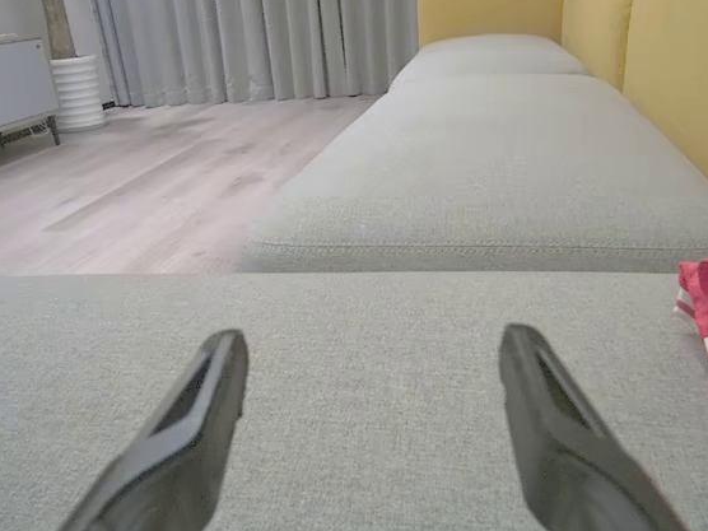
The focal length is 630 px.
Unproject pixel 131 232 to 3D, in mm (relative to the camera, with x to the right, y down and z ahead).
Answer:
(-608, -89, 1737)

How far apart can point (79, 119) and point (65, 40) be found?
396 millimetres

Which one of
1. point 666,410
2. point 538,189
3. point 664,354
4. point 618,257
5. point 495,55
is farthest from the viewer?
point 495,55

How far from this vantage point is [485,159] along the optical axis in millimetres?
753

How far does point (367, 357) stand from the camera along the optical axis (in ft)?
1.104

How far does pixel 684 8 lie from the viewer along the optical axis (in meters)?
1.024

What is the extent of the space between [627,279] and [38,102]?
2960mm

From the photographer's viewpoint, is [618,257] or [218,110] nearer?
[618,257]

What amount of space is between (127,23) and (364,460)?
402.0 centimetres

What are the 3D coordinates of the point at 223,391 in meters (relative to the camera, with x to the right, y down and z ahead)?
(-0.019, 0.018, 0.091)

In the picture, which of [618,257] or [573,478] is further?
[618,257]

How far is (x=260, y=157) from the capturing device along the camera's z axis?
2.429m

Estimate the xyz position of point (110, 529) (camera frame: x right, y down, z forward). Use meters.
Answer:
(-0.027, 0.029, 0.067)

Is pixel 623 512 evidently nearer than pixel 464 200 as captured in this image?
Yes

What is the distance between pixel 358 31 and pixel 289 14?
0.397 meters

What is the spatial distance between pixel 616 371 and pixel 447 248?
31.7 centimetres

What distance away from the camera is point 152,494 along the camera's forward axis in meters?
0.071

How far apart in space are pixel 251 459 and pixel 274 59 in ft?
11.993

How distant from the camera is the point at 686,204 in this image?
0.627 metres

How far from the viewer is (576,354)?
12.87 inches

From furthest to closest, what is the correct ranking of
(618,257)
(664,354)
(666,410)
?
(618,257) > (664,354) > (666,410)

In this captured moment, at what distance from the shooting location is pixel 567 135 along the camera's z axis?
0.844 meters

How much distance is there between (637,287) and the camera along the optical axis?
41.9 centimetres
